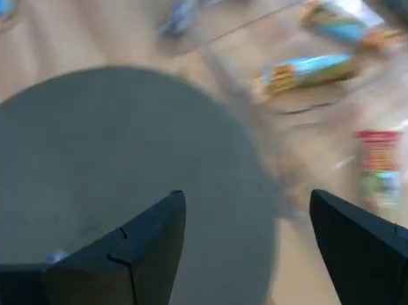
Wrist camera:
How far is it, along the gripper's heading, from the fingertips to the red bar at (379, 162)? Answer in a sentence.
Ignoring sideways offset, the red bar at (379, 162) is ahead of the fingertips along the gripper's axis by 0.16 m.
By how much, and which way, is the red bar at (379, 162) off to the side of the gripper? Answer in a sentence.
The left/right displacement of the red bar at (379, 162) relative to the tool tip is 0.14 m to the right.
